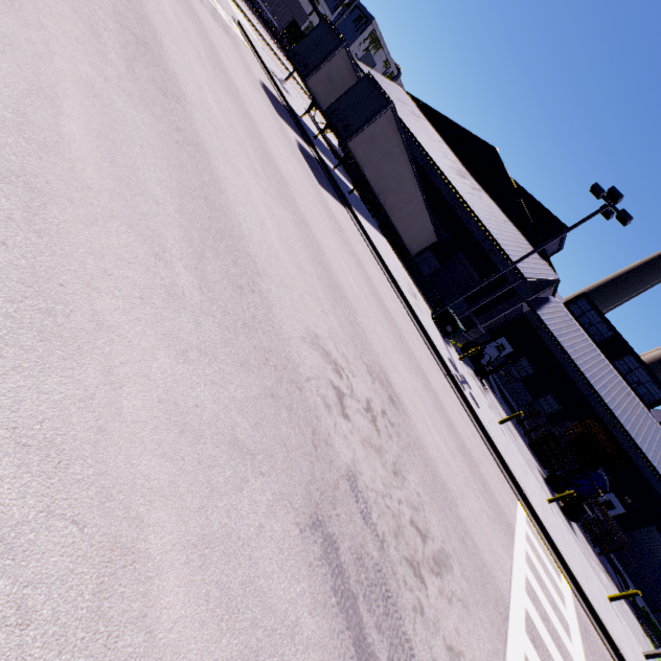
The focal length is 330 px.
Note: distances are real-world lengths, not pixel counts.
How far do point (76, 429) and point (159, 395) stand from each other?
70 centimetres

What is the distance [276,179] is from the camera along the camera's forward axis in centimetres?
999

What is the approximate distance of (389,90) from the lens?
29.3m

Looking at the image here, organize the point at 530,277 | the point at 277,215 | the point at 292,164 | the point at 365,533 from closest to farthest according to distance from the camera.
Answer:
the point at 365,533 → the point at 277,215 → the point at 292,164 → the point at 530,277

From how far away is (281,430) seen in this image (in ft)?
13.2

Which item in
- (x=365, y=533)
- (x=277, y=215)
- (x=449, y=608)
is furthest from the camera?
(x=277, y=215)

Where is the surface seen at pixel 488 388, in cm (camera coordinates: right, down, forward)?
(1138, 416, 2399)

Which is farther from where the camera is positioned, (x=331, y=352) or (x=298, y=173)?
(x=298, y=173)

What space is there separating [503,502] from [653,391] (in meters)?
27.8

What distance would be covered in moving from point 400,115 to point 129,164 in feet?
89.7

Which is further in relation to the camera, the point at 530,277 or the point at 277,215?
the point at 530,277

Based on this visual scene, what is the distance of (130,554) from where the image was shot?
2.18 m

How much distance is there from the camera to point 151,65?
23.2 ft

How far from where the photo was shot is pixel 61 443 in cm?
221

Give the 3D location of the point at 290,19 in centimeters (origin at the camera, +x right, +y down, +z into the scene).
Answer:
(-590, -4591, 4923)

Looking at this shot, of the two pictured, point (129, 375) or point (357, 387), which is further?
point (357, 387)

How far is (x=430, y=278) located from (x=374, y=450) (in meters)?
26.0

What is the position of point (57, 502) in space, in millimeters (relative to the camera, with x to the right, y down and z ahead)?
(-1658, 1044, 2036)

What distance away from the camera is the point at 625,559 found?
2321 cm

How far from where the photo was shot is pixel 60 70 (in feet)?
14.5

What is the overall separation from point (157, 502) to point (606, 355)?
37.4 m

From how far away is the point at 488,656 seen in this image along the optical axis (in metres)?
4.92

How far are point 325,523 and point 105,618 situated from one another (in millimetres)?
2266
